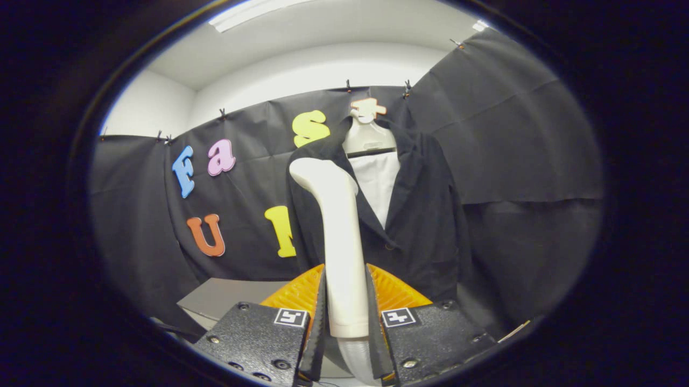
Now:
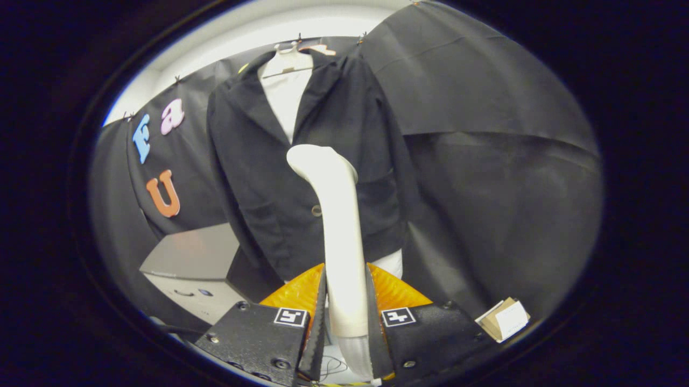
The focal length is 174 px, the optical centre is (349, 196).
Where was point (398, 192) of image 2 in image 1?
[460, 265]
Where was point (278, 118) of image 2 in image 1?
[373, 209]
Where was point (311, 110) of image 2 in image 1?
[403, 204]
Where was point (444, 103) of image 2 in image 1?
[494, 174]
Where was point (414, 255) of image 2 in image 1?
hidden
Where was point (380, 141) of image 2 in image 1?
[452, 227]
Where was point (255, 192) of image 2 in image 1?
hidden
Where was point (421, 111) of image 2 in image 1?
[474, 181]
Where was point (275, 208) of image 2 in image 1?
hidden
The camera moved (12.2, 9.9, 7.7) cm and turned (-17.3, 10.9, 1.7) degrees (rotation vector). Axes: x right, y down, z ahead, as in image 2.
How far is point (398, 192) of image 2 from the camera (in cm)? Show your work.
In image 1: (460, 265)
Lens distortion: too large to triangulate
Estimated depth ≈ 40.4 cm
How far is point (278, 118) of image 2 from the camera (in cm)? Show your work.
In image 1: (373, 209)
Lens distortion: too large to triangulate
Estimated depth ≈ 29.1 cm
